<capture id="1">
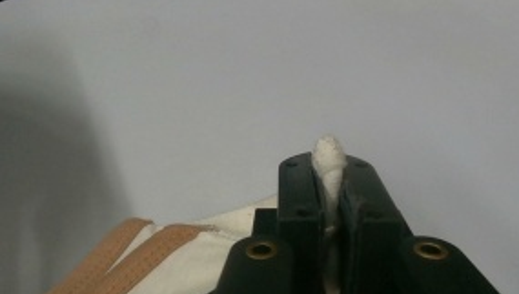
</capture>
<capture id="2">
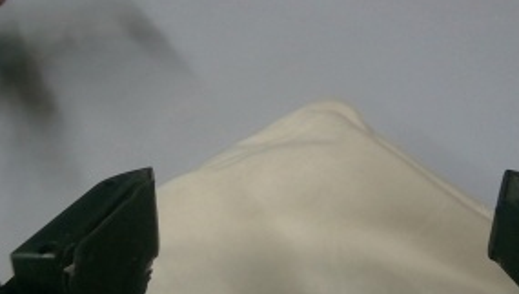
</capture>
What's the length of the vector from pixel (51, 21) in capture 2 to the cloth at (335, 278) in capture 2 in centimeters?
36.3 cm
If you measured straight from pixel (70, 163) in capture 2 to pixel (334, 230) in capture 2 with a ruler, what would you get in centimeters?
16.7 cm
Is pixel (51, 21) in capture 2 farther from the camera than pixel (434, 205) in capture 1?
Yes
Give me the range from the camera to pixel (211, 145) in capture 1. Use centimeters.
24.8 cm
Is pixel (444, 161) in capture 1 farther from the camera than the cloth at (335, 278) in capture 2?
Yes
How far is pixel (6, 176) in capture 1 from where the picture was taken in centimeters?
27.1 cm
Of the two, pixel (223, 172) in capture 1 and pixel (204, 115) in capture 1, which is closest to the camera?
Pixel (223, 172) in capture 1
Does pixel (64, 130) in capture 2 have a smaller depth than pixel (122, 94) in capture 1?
Yes
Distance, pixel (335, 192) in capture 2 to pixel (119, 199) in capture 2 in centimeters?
9.4 cm
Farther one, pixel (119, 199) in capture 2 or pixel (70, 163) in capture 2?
Pixel (70, 163) in capture 2
